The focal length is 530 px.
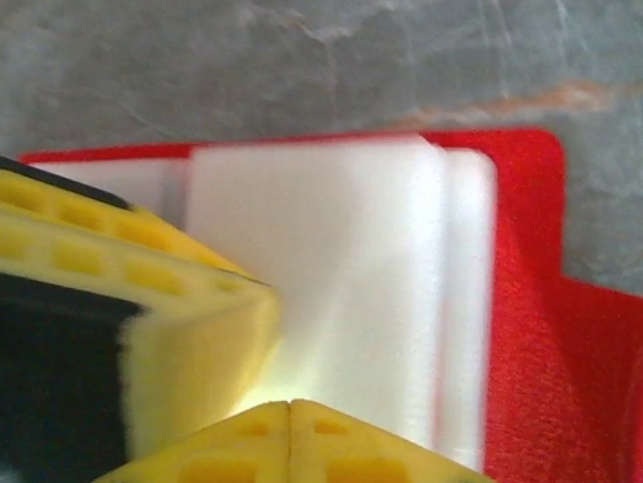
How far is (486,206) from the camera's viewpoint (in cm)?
10.5

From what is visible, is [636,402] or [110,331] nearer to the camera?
[110,331]

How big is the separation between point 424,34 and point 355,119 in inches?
0.95

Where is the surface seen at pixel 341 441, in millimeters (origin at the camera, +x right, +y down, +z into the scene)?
(3, 28, 75)

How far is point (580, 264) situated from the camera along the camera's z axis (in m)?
0.10

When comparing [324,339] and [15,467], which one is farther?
[324,339]

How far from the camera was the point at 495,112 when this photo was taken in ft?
0.36

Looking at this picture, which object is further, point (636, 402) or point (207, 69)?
point (207, 69)

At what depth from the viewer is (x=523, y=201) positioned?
106mm

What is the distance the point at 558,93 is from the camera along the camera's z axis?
0.11 metres

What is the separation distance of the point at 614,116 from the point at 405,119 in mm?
41

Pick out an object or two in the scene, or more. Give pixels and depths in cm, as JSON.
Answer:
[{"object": "stacked white pockets", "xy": [322, 275], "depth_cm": 11.0}]

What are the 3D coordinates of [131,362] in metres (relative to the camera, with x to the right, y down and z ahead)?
(-0.026, 0.016, 0.070)

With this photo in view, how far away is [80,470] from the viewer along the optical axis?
7.3 cm

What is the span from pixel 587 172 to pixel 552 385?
41 mm

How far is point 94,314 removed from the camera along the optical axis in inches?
2.61

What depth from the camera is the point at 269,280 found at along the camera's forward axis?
0.377ft
